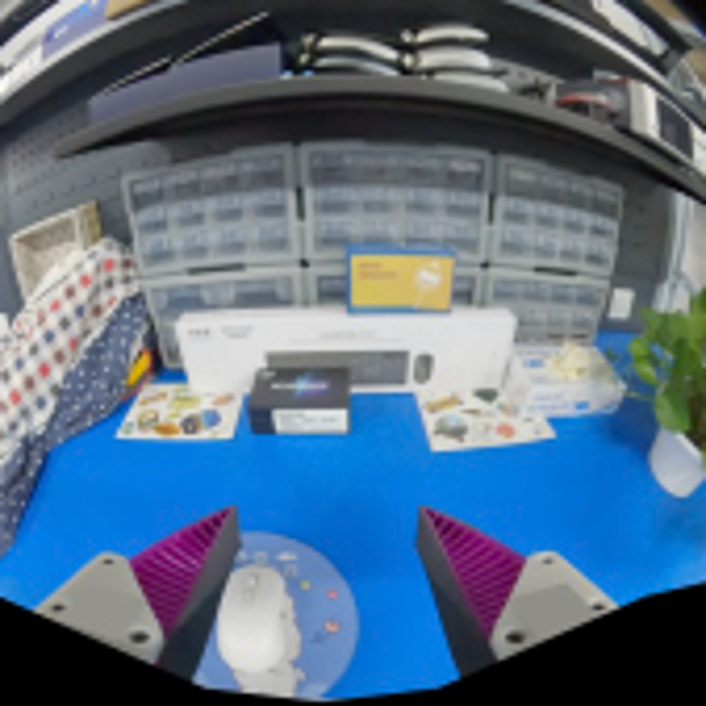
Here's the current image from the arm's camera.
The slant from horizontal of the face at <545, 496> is 0°.
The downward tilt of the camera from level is 32°.
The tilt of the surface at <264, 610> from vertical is 86°.
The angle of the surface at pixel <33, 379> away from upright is 16°.
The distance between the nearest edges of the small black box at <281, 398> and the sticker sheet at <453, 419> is 109 mm.
